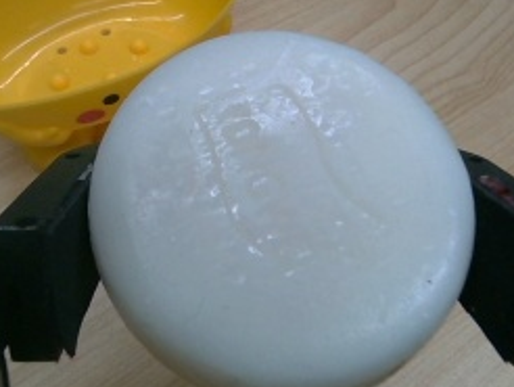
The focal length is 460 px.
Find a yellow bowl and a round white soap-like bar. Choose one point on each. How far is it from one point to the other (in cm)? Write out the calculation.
Yellow bowl: at (34, 44), depth ≈ 18.6 cm
Round white soap-like bar: at (281, 203), depth ≈ 6.9 cm
Offset in the image plane ≈ 10.0 cm
Depth offset = 18.6 - 6.9 = 11.7 cm
Distance = √(offset in the image plane² + depth offset²) = √(10.0² + 11.7²) = 15.4 cm
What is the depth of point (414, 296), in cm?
6.5
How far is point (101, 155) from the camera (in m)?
0.08
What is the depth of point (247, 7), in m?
0.25
